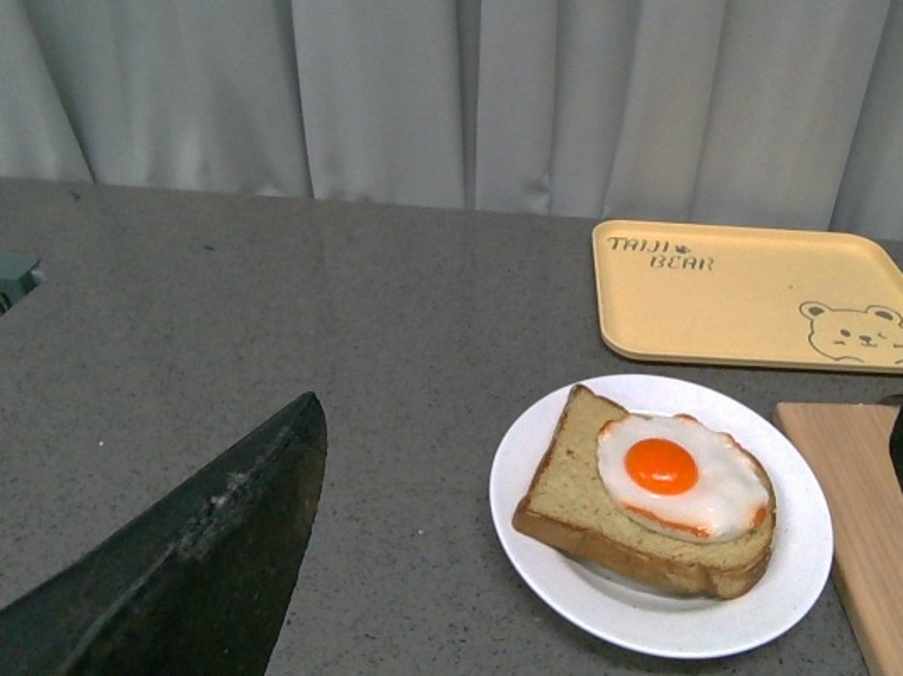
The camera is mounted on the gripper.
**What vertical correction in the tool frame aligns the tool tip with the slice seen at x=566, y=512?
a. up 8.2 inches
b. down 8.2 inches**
b

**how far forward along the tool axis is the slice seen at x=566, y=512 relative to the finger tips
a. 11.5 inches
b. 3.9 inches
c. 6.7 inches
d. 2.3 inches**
c

